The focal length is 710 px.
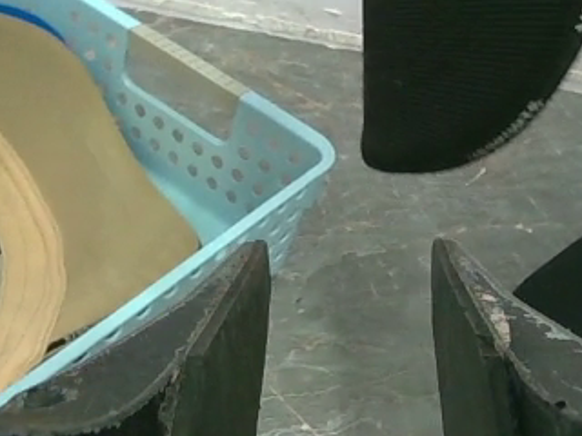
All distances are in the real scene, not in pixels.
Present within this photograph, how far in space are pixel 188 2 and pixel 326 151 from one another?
11.50 inches

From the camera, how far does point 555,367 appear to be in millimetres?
80

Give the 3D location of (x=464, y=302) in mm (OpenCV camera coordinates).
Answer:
(26, 13, 105)

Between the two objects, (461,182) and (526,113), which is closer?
(526,113)

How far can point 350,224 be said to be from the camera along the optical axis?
1.459 ft

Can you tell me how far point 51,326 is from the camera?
291 mm

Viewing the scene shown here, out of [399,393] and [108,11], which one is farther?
[108,11]

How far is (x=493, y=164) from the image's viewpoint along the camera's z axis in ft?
1.742

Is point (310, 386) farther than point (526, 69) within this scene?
Yes

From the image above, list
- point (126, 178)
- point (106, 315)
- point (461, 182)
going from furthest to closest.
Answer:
point (461, 182), point (126, 178), point (106, 315)

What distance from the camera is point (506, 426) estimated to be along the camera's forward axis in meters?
0.074

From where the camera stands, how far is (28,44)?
14.49 inches

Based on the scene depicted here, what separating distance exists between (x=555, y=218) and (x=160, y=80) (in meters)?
0.291

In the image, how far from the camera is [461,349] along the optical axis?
0.105 meters

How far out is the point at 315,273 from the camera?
40.8 centimetres

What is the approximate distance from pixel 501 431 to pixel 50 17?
0.401 m

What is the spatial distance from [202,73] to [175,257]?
99mm

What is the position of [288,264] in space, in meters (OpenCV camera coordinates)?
(-0.001, 0.026, 0.409)

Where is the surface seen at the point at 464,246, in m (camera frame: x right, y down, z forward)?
(0.113, 0.018, 0.454)

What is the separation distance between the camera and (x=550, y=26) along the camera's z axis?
10.3cm

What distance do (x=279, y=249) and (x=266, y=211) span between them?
68 mm

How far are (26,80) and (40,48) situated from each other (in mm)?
22

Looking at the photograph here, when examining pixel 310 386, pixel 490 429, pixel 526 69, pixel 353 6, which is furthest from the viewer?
pixel 353 6
